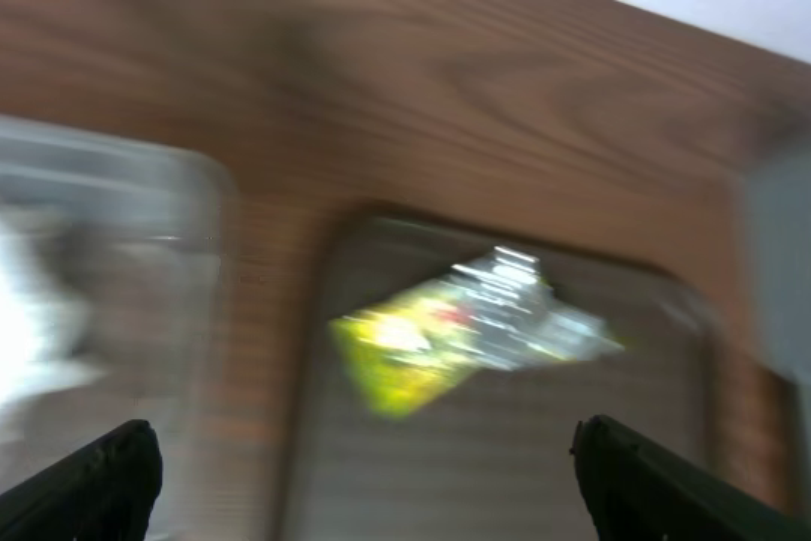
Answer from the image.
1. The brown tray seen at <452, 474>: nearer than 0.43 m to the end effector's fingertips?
yes
